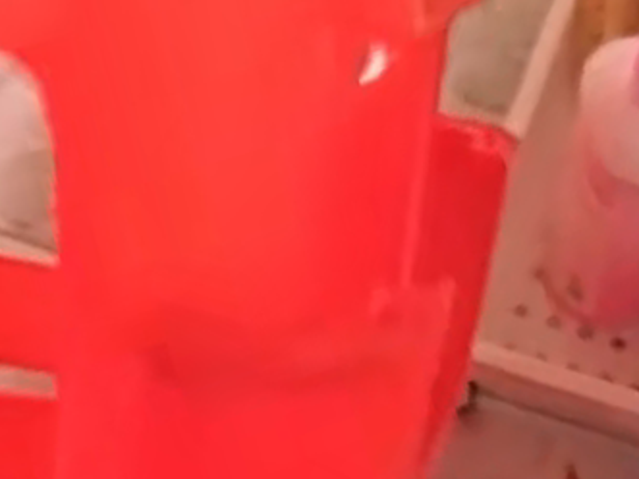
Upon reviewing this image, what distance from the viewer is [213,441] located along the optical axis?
0.41m

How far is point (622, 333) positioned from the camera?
0.93 meters

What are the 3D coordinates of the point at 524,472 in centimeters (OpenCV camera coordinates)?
(13.0, 14.9, 94.3)

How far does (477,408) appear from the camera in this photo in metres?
0.96

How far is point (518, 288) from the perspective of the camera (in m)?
0.95

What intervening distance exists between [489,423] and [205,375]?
570 millimetres

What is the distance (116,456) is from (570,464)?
0.58 m

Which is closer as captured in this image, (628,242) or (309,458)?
(309,458)

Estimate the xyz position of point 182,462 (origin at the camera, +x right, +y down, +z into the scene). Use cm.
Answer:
(-3.7, 6.1, 41.2)

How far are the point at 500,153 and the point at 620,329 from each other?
0.862 ft

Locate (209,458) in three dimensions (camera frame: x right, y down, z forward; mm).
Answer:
(-30, 60, 413)

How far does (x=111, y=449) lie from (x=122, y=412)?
11 mm

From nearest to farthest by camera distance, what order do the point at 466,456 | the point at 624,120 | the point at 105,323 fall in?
the point at 105,323, the point at 624,120, the point at 466,456

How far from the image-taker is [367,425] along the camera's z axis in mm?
431

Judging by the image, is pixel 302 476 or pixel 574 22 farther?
pixel 574 22

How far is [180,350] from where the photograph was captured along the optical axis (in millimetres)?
406

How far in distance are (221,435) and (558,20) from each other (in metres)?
0.64

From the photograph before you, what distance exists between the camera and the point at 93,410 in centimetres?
40.7

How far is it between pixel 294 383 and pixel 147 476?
0.155 feet

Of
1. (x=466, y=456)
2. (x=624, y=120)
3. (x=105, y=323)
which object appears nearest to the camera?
(x=105, y=323)

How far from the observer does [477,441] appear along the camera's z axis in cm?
95.1

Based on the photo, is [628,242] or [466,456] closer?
[628,242]

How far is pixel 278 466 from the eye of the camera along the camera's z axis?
41.7cm
